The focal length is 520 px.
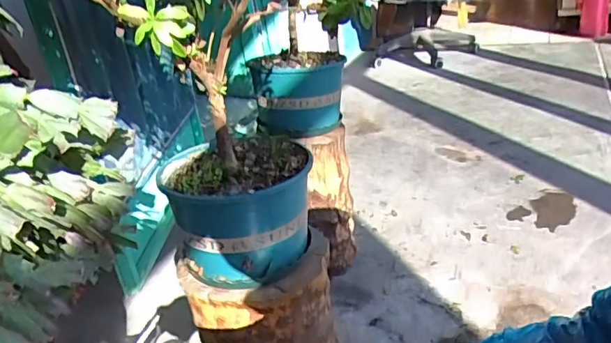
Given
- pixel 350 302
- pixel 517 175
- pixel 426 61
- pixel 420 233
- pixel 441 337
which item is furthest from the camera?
pixel 426 61

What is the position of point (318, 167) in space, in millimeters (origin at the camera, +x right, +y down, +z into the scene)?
(26, -8, 1047)

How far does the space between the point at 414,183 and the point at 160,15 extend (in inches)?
45.98

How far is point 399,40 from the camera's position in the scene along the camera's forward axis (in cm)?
282.1

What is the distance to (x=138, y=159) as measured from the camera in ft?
3.931

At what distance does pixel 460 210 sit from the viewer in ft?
4.470

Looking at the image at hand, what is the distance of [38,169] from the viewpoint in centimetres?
48.6

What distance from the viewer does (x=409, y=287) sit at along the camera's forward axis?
1.115 meters

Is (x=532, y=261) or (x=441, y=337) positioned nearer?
(x=441, y=337)

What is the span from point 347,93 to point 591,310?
194.9 centimetres

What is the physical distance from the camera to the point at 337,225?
1120mm

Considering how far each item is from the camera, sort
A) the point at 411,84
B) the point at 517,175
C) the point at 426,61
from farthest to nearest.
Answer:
1. the point at 426,61
2. the point at 411,84
3. the point at 517,175

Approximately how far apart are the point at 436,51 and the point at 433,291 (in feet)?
6.355

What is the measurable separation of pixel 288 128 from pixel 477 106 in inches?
47.45

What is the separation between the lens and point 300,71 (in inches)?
38.19

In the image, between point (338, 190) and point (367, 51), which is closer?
point (338, 190)

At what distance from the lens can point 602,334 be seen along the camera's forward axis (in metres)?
0.305

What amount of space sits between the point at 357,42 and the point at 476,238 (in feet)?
5.509

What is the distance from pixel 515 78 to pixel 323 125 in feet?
5.549

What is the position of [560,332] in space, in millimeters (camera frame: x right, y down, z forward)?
(156, 99, 319)

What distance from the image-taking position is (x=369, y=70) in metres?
2.691

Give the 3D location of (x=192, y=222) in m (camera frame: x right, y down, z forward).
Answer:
(-0.139, 0.063, 0.646)

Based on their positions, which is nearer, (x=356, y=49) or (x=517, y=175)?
(x=517, y=175)
